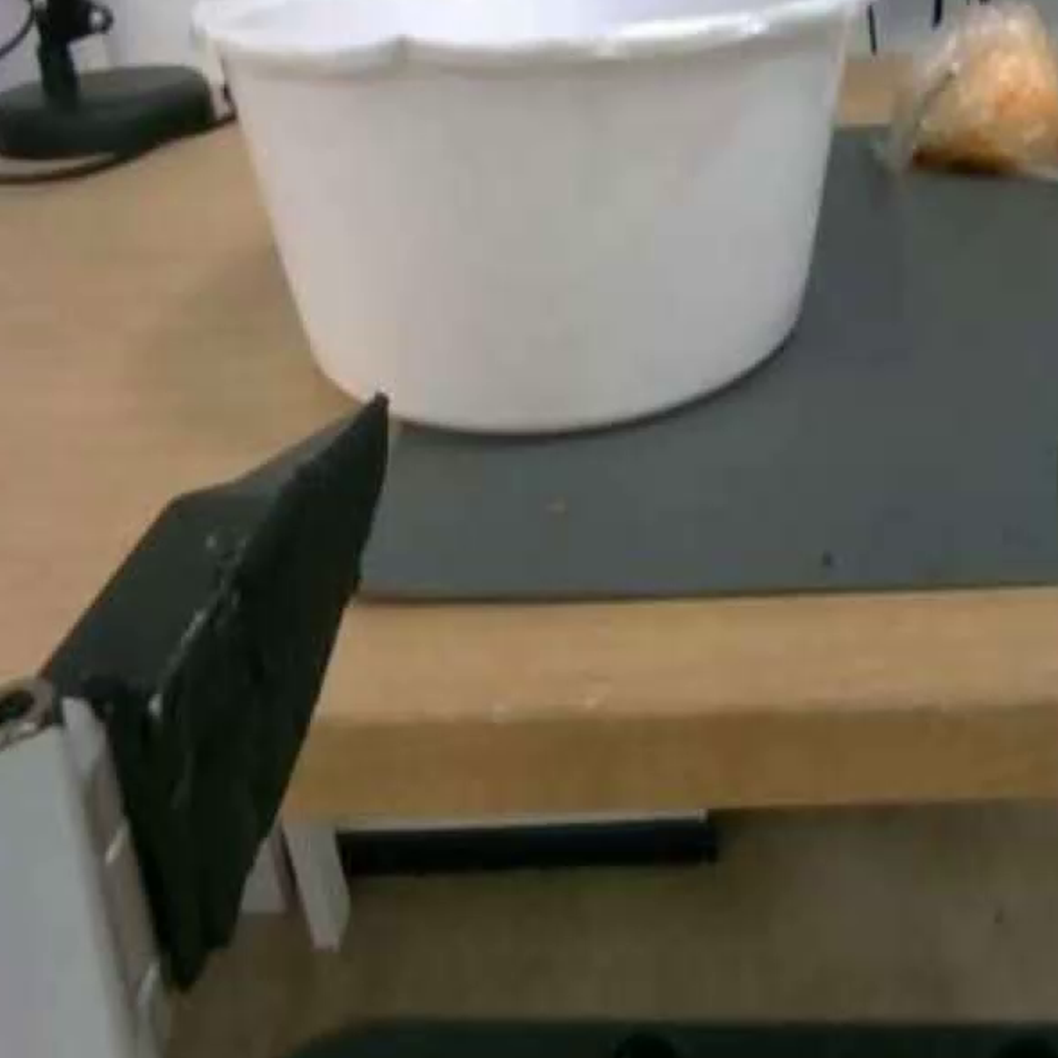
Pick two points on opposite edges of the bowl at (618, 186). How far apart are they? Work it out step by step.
True span ≈ 17.9 cm
Opposite edges: (268, 210), (826, 173)
Apparent span = √((826 - 268)² + (210 - 173)²) = 559 px
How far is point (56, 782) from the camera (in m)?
0.070
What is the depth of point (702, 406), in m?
0.291
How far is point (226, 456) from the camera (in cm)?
28.8
